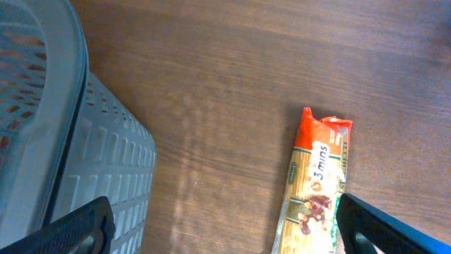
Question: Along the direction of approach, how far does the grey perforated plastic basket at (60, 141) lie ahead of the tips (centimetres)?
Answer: 3.0 centimetres

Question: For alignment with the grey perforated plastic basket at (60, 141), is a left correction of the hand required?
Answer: yes

